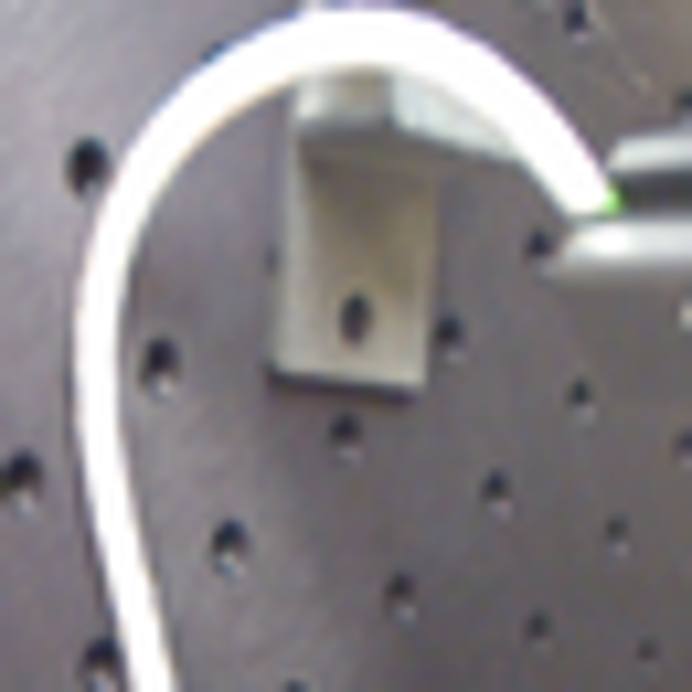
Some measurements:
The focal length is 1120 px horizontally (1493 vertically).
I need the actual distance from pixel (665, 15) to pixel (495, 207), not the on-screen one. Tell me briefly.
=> Around 57 millimeters, point to point.
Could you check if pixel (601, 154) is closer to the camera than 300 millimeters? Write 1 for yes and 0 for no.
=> 1
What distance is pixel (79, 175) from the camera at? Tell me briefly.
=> About 171 millimeters from the camera.
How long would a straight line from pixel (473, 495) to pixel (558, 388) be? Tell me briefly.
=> Just about 25 millimeters.
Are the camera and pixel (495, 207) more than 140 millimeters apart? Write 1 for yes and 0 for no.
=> 1
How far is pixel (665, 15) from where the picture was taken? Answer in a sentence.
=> I'd estimate 221 millimeters.
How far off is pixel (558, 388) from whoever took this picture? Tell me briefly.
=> Estimated at 208 millimeters.
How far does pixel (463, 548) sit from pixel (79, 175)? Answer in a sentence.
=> I'd say 82 millimeters.
